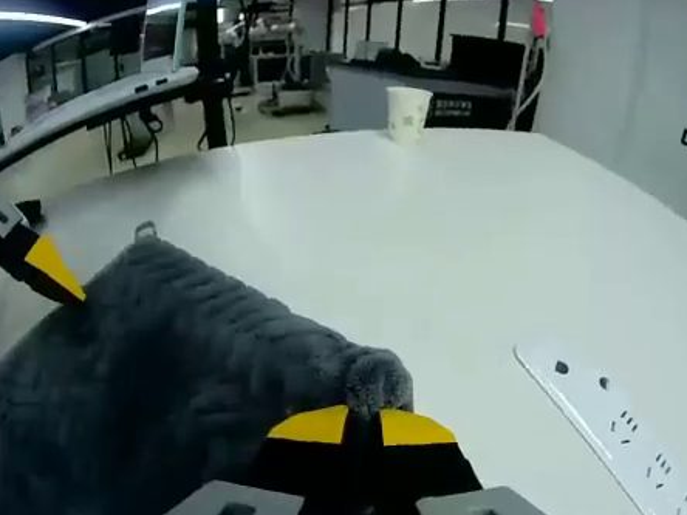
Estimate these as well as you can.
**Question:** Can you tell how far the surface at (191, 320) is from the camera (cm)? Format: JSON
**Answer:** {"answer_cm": 17.2}

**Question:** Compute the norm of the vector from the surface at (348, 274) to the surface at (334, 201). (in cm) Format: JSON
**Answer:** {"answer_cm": 11.0}

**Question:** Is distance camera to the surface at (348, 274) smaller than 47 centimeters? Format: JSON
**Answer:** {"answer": true}

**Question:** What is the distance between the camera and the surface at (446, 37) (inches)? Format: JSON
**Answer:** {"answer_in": 124.6}

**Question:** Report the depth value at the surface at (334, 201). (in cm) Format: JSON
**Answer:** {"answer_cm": 31.7}

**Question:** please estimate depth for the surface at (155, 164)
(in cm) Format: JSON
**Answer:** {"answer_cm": 41.6}

